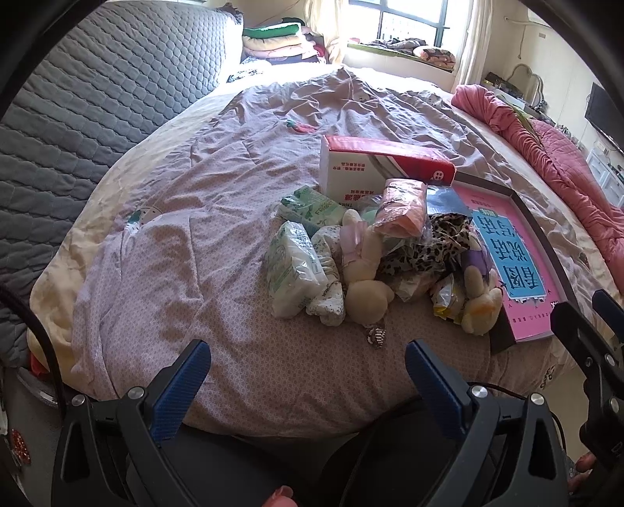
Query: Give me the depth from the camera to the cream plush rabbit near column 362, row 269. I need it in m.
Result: around 0.194m
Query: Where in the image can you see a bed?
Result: column 187, row 218
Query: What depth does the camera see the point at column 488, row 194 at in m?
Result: around 0.347m
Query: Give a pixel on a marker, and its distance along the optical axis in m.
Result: not in frame
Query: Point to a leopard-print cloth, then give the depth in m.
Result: column 433, row 241, 0.176m
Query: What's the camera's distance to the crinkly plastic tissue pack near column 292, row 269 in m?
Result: around 0.188m
